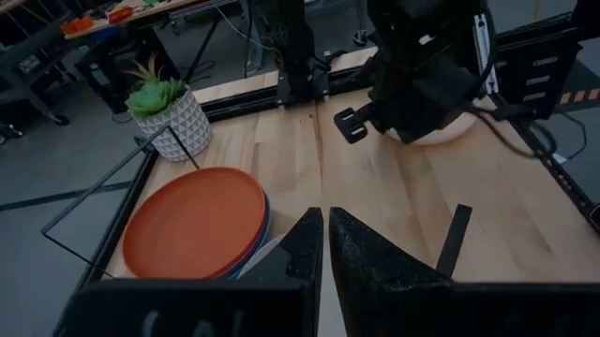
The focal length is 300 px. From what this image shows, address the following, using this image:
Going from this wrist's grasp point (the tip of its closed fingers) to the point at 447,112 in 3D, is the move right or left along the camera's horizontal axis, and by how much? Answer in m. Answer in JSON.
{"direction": "right", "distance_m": 0.161}

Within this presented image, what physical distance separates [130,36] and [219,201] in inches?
112.45

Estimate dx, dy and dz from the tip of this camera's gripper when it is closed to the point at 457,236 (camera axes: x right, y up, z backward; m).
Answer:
(0.106, -0.030, -0.117)

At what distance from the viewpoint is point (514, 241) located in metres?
0.384

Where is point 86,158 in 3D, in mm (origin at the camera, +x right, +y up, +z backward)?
(-1813, 108, -2528)

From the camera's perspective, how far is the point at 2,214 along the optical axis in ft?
7.490

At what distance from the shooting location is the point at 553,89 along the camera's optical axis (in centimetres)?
68.6

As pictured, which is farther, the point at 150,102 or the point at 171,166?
the point at 171,166

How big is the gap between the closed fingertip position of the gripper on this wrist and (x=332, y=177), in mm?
426

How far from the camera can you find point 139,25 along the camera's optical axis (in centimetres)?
259.7

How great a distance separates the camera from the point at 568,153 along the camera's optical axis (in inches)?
58.70

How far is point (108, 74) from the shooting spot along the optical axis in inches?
104.43

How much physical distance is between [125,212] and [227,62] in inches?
110.46

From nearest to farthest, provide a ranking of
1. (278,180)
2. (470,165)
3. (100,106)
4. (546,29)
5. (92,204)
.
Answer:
1. (470,165)
2. (278,180)
3. (546,29)
4. (92,204)
5. (100,106)

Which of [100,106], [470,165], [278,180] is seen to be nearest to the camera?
[470,165]

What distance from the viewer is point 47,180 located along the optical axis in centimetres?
245.6

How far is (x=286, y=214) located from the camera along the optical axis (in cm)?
50.1

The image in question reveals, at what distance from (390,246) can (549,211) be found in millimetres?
450

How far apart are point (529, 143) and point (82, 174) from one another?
9.329 ft

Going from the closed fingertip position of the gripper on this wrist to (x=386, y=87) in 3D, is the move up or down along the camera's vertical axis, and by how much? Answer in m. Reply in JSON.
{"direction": "up", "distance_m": 0.135}

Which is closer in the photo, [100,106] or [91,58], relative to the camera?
[91,58]

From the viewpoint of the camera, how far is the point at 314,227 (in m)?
0.087

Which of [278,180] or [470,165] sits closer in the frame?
[470,165]

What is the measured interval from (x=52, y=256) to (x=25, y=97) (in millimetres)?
1992

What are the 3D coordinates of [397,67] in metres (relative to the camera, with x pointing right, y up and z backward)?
(0.118, 0.129, -0.377)

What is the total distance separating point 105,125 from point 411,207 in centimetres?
318.4

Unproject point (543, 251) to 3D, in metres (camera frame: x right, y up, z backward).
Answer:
(0.295, -0.098, -0.368)
